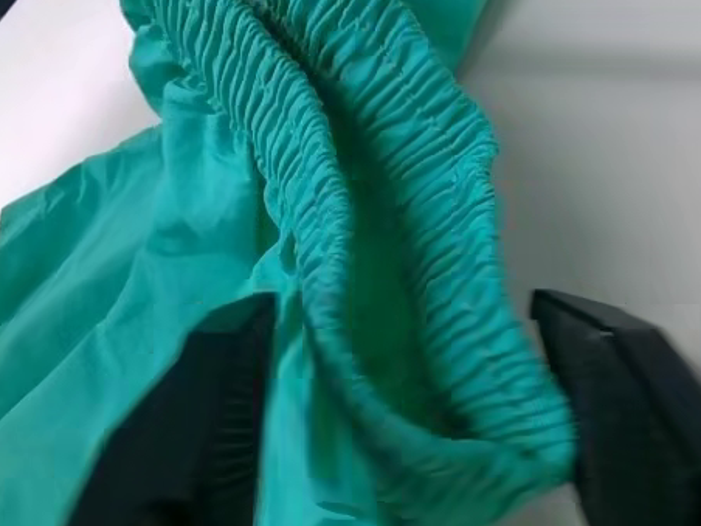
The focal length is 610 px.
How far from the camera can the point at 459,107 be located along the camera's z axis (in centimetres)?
10.2

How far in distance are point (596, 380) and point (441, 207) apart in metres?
0.036

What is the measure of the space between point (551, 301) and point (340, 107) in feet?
0.170

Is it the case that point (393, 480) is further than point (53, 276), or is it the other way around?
point (53, 276)

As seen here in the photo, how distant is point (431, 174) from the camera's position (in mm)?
101

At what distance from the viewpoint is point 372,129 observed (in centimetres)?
10.8

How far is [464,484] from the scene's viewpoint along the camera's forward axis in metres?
0.078

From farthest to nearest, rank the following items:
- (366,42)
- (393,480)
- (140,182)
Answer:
(140,182) > (366,42) > (393,480)

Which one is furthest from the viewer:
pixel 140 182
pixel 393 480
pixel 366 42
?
pixel 140 182

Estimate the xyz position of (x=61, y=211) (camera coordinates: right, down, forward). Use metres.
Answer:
(-0.133, -0.024, 0.280)

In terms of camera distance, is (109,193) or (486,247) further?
(109,193)

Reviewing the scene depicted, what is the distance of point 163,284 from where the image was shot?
7.93 inches

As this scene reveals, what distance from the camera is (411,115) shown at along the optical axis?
105mm

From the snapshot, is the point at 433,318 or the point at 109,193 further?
the point at 109,193

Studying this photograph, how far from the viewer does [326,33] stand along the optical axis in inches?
4.37

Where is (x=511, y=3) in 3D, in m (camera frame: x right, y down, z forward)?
(0.055, -0.089, 0.207)

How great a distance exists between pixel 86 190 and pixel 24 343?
7.7 centimetres

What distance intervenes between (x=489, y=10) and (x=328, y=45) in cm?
12.2

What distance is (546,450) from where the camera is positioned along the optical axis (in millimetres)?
77

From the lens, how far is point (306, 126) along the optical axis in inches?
4.12

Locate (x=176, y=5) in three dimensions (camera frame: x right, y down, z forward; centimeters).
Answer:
(-3.9, -5.8, 13.7)

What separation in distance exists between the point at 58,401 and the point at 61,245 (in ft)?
0.309

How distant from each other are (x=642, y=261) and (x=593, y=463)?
0.262ft
